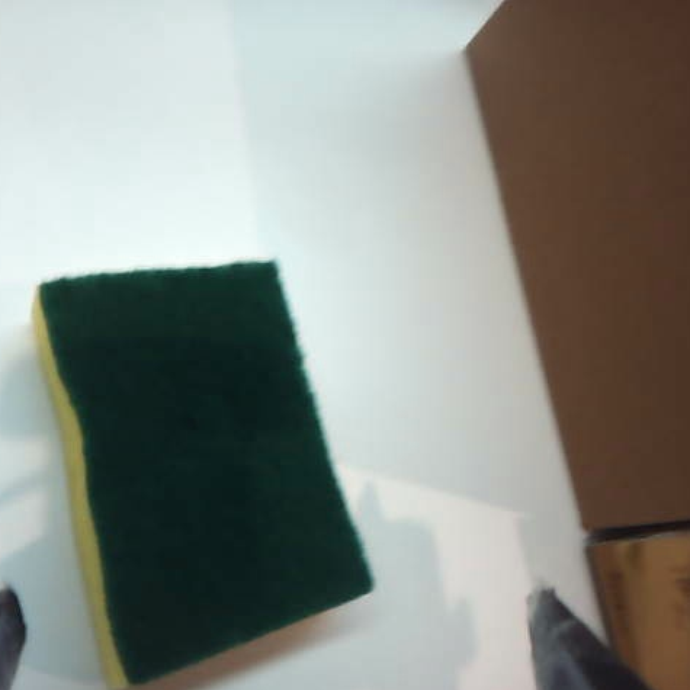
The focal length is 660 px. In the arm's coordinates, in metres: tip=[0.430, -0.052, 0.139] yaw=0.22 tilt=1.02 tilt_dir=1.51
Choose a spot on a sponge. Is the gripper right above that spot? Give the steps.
Sponge: pixel (215, 533)
Where the gripper would land: (166, 634)
Error right in the picture ≈ 0.009 m
Error up in the picture ≈ 0.025 m
Picture right, in the arm's axes = (cos(yaw), sin(yaw)) = (cos(0.22), sin(0.22)) = (0.976, 0.218)
Picture up, in the arm's axes = (-sin(yaw), cos(yaw)) = (-0.218, 0.976)
Move = error right × picture right + error up × picture up = 0.009 × (0.976, 0.218) + 0.025 × (-0.218, 0.976) = (0.003, 0.026) m
Target = tip + move = (0.430, -0.052) + (0.003, 0.026) = (0.433, -0.026) m
Length of the move = √(0.003² + 0.026²) = 0.026 m
Lined up (within 0.02 m)? 0.026 ≥ 0.02, so no
